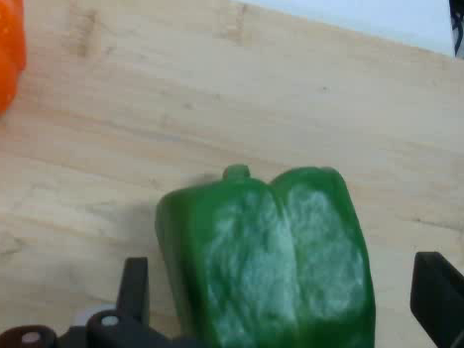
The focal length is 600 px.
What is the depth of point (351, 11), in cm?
29.5
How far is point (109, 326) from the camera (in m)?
0.133
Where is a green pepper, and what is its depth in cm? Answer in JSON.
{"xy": [267, 264], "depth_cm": 17.9}
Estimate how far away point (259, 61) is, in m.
0.264
